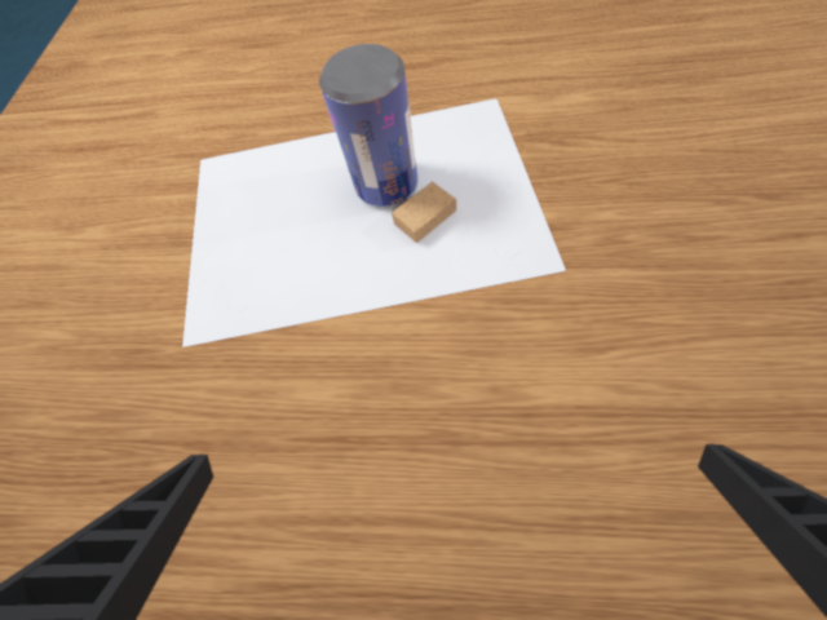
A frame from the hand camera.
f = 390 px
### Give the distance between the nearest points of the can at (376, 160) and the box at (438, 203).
Approx. 11 mm

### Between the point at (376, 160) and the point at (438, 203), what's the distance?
Approx. 69 mm

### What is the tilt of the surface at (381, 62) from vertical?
Approx. 90°

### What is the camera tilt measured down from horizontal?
Approx. 64°

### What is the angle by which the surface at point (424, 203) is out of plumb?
Approx. 90°

